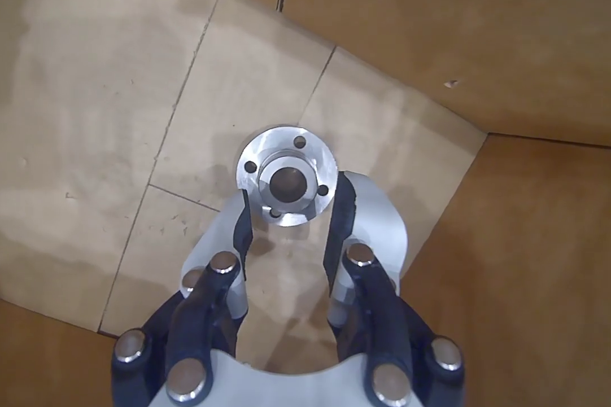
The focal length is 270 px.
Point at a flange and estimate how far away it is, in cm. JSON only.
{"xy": [287, 180], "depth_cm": 13.7}
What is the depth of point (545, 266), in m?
0.11
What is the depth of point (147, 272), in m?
0.16
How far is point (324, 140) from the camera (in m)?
0.15
